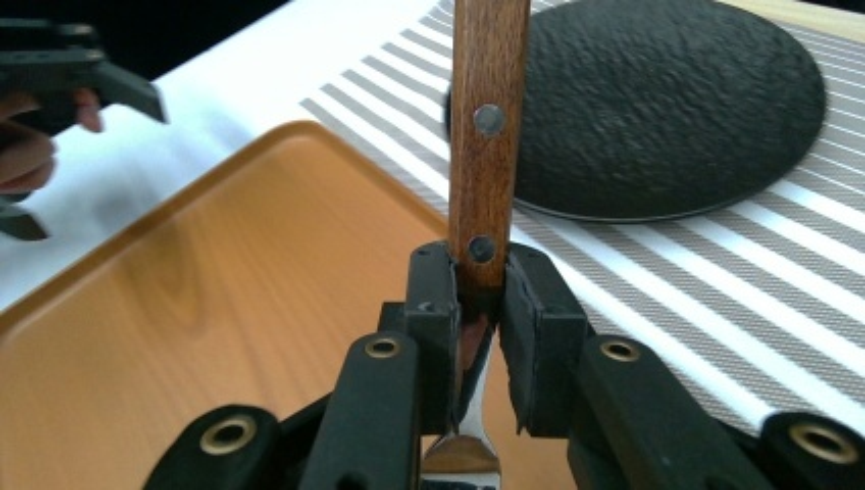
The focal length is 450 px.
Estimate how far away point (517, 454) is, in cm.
18.1
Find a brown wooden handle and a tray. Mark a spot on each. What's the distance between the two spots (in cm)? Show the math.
Brown wooden handle: pixel (490, 23), depth ≈ 7.4 cm
Tray: pixel (209, 313), depth ≈ 26.0 cm
Difference in the image plane ≈ 16.1 cm
Depth difference = 26.0 - 7.4 = 18.6 cm
Straight-line distance = sqrt(difference in the image plane^2 + depth difference^2) = sqrt(16.1^2 + 18.6^2) = 24.6 cm
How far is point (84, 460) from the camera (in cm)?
22.4
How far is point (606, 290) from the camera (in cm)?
21.8
